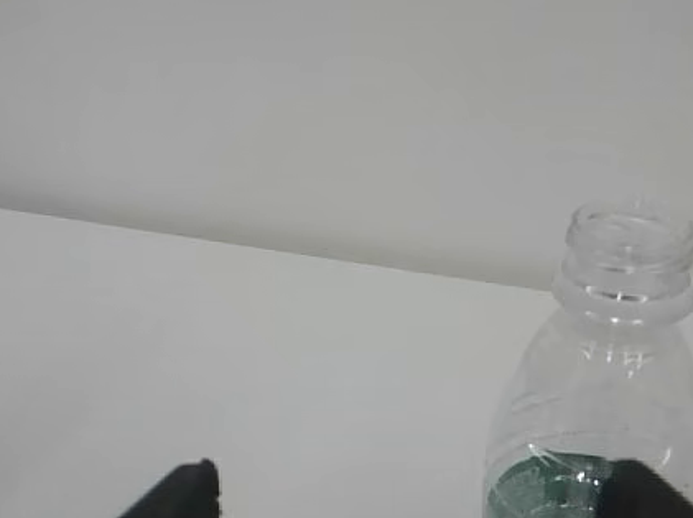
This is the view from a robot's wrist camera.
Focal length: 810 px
The along-axis distance from the fingertips to the bottle works out to 3 in.
Compared with the fingertips, the bottle sits off to the side by 2 in to the right.
